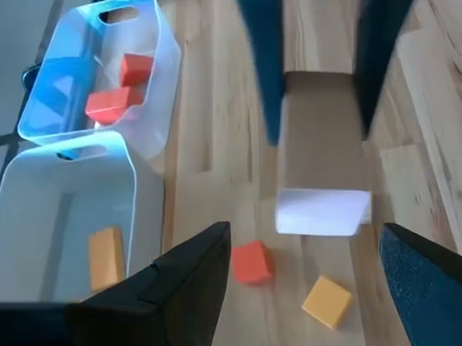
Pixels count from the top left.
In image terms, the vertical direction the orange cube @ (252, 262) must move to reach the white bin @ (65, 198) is up.
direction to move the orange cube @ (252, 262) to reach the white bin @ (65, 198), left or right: left
